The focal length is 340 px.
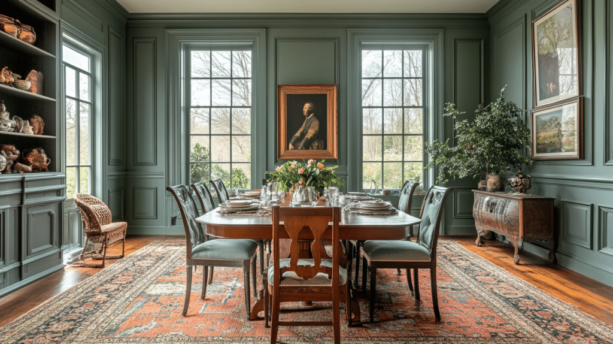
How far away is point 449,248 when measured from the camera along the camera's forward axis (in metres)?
4.48

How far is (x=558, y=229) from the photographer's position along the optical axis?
3.82 meters

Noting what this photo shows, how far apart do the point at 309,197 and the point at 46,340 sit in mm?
2019

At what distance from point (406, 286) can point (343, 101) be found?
123 inches

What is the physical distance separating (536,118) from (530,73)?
64cm

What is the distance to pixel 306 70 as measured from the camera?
531 centimetres

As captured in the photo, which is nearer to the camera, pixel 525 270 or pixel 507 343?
pixel 507 343

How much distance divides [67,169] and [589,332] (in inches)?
211

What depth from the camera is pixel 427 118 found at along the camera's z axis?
5504 mm

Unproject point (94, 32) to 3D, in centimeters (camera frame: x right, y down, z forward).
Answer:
(-287, -189, 455)

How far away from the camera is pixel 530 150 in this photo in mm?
4340

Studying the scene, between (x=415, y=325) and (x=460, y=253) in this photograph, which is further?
(x=460, y=253)

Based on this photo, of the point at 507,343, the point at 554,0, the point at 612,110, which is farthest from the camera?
the point at 554,0

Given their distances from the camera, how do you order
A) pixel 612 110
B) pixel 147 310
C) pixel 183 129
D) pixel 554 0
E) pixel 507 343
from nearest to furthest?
pixel 507 343 < pixel 147 310 < pixel 612 110 < pixel 554 0 < pixel 183 129

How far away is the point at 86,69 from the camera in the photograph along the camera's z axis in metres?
4.59

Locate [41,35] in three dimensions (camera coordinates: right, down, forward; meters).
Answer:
(-2.76, -1.42, 3.49)

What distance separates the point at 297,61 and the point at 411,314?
4068 mm

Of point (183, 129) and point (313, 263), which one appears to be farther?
point (183, 129)

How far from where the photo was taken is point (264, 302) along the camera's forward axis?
7.59 ft

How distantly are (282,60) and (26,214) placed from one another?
12.4ft

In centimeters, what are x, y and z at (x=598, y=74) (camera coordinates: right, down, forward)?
(291, -97, 335)

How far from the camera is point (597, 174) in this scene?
3352mm

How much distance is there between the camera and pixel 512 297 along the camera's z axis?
2.82m
